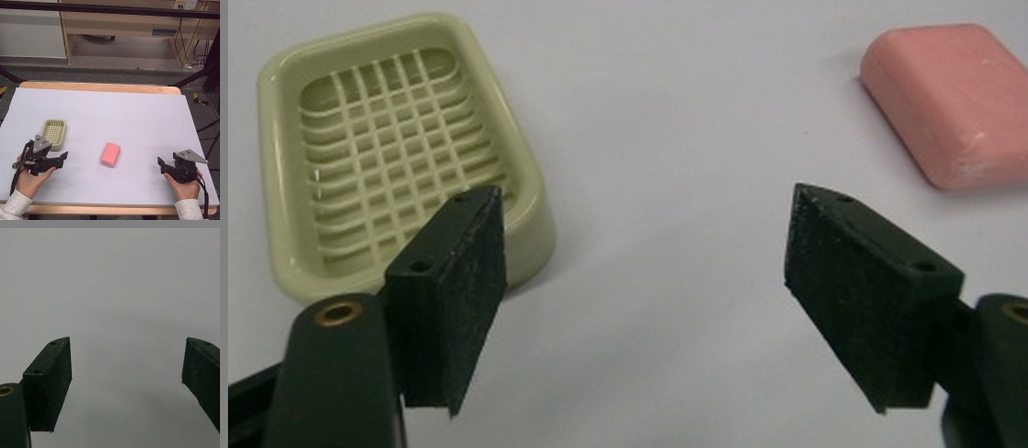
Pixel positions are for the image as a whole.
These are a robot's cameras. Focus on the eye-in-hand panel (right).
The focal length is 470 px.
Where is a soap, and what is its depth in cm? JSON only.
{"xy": [964, 102], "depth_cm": 18.3}
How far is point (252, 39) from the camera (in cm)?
24.2
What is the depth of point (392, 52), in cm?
20.3
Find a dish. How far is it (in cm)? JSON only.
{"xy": [388, 147], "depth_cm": 18.1}
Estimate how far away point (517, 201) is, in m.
0.152
